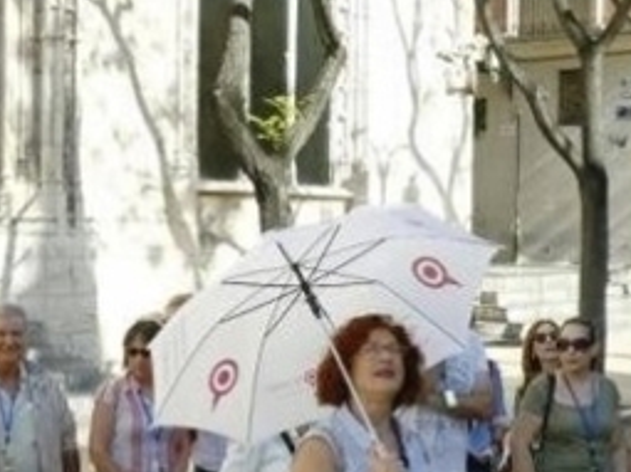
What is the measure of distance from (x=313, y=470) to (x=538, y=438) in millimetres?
2760

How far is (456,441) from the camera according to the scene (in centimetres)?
660

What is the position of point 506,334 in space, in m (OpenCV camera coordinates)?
(2.87, 1.49, 23.57)

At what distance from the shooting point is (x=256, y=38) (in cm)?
1976

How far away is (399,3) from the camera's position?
71.8 ft

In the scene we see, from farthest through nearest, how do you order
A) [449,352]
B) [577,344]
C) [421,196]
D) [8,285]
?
[421,196], [8,285], [577,344], [449,352]

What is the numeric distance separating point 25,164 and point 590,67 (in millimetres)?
5931

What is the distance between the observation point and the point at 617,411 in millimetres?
6652

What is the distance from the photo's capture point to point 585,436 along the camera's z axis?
6551 millimetres

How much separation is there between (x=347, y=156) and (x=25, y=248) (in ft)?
19.6

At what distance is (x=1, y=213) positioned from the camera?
53.8ft

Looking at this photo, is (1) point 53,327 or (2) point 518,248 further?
(2) point 518,248

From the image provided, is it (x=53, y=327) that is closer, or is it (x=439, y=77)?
(x=53, y=327)

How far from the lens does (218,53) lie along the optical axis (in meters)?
19.0

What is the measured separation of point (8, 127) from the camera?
646 inches

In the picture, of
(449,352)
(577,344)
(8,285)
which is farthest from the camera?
(8,285)

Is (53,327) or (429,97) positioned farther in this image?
(429,97)

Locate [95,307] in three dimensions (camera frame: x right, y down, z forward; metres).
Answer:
(-2.30, 0.77, 17.02)

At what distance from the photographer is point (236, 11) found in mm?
14605

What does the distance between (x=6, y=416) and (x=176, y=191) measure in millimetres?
11835

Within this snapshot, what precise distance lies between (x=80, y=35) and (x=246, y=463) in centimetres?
1142

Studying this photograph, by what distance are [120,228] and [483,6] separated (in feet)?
17.2

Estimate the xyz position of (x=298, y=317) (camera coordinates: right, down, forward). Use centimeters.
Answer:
(-5, 24, 462)
